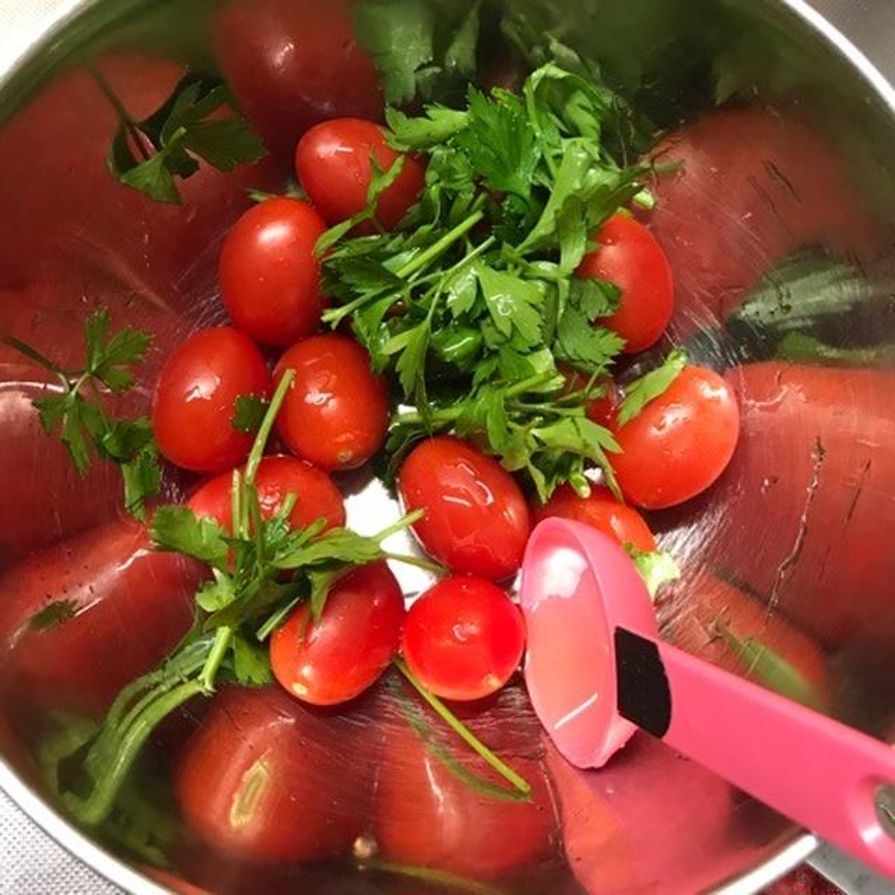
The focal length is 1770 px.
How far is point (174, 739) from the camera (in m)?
0.322
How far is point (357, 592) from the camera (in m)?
0.334
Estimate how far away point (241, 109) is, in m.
0.348
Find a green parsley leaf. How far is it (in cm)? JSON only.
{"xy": [181, 139], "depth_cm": 33.3}
